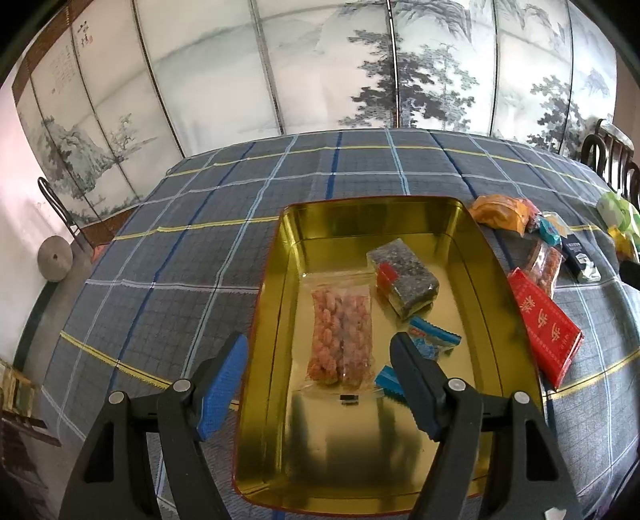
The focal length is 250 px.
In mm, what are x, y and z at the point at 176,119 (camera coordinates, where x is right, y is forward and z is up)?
(-651, 824, 696)

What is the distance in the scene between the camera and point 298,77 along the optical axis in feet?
2.425

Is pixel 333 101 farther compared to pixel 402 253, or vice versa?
pixel 333 101

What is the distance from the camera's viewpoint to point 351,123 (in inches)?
34.52

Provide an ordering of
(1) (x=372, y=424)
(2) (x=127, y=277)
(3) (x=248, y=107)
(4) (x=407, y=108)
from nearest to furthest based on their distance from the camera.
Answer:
1. (1) (x=372, y=424)
2. (2) (x=127, y=277)
3. (4) (x=407, y=108)
4. (3) (x=248, y=107)

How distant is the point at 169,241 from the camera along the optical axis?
314 millimetres

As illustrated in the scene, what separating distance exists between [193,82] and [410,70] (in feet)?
2.876

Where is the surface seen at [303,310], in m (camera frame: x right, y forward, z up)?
(-0.014, 0.209, -0.033)

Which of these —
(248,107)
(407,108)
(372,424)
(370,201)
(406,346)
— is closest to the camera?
(406,346)

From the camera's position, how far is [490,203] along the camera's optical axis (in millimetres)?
235

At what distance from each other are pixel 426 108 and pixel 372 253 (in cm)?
94.3

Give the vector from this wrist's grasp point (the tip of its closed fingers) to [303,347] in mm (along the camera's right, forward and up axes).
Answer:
(-12, 56, -24)

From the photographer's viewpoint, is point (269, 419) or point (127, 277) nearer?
point (269, 419)

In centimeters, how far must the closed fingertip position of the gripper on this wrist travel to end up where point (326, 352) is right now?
3.7

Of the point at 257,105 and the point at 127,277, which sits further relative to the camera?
the point at 257,105

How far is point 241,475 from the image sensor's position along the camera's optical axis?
94 millimetres

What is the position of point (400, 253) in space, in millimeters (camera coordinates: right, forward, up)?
(68, 198, 15)

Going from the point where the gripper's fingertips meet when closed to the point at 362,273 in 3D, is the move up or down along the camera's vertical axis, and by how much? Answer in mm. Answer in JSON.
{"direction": "up", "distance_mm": 33}

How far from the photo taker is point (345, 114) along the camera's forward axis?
84.7cm

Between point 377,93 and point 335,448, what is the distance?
3.406ft

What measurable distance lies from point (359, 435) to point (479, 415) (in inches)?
4.28

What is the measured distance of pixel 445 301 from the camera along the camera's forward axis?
0.193m

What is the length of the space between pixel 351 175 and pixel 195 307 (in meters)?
0.279

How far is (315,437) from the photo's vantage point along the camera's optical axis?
14.0 cm

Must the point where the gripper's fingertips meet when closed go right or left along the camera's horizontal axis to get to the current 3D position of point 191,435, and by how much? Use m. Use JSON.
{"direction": "left", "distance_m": 0.035}

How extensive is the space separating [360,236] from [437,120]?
3.053 ft

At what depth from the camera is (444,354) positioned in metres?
0.164
